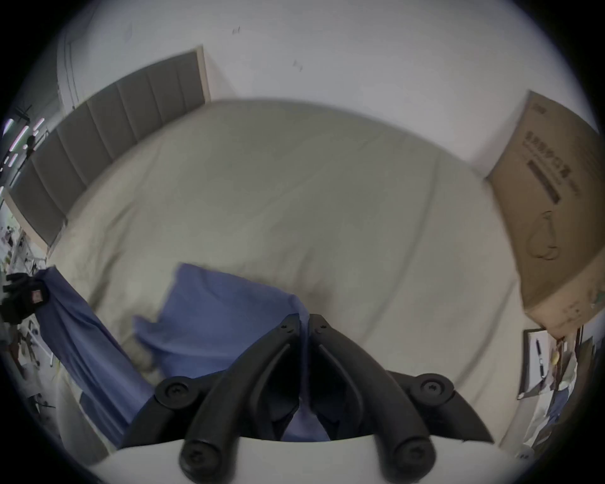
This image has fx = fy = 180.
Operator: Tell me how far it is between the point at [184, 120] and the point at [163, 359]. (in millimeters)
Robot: About 882 millimeters.
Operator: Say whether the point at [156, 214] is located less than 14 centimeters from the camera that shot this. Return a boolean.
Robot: False
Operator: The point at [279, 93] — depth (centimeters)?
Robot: Around 64 centimeters.
